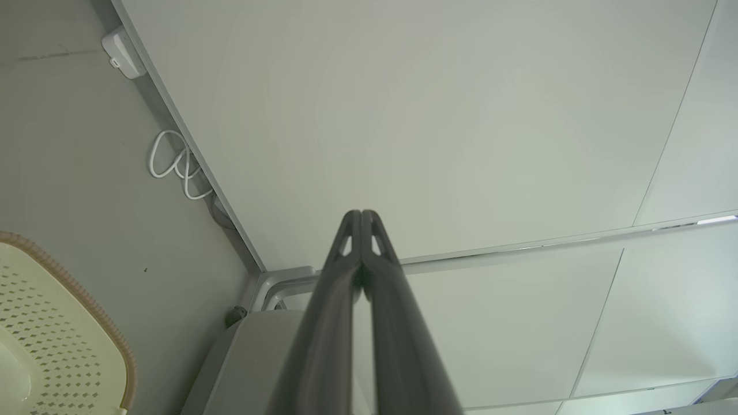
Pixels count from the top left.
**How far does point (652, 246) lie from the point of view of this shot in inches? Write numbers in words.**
Thirty-three inches.

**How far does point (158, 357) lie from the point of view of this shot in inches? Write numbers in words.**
Twenty-two inches.

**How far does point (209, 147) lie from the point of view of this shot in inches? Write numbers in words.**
Twenty-eight inches.

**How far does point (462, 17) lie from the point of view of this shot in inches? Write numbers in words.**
Twenty-two inches.

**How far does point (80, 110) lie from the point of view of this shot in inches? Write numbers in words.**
Twenty inches.

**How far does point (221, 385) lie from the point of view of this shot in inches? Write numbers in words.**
Twenty-three inches.

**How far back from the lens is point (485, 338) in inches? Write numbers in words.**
Forty-three inches.

